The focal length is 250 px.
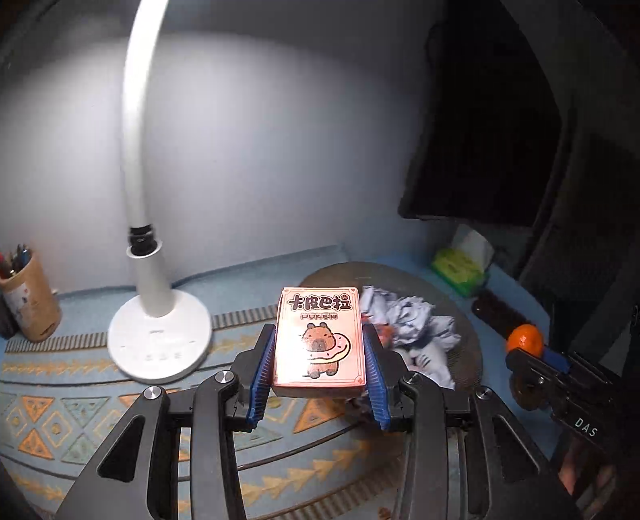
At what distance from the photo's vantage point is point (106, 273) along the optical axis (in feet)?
0.933

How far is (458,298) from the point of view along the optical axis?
0.502 metres

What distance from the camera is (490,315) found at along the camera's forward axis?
1.449ft

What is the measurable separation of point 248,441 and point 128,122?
13.50 inches

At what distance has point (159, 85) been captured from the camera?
19.6 cm

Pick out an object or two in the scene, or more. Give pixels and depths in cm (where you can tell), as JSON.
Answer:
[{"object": "patterned mat", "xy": [78, 409]}, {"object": "brown pen holder", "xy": [28, 298]}, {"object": "pink playing-card box", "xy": [320, 340], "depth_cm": 10.5}, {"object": "round woven basket", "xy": [461, 318], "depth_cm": 32.7}, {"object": "white desk lamp", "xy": [159, 340], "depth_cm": 25.5}]

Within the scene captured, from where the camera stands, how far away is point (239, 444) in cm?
19.2

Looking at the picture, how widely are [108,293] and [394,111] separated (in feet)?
1.906

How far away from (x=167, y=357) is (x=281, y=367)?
0.231m

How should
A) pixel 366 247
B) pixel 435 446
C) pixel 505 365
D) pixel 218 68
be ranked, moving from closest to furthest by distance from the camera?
pixel 435 446 < pixel 218 68 < pixel 505 365 < pixel 366 247

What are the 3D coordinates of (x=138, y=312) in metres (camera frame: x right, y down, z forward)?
(-0.258, 0.073, 0.278)

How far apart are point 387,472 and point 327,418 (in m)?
0.098

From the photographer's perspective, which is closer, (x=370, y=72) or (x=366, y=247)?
(x=370, y=72)

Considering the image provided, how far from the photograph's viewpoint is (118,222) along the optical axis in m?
0.263

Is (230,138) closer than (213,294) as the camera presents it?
Yes

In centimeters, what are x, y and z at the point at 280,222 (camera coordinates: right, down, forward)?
(-6.4, -6.1, 40.0)

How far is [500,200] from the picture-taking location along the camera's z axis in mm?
466

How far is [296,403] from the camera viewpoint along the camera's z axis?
0.250m
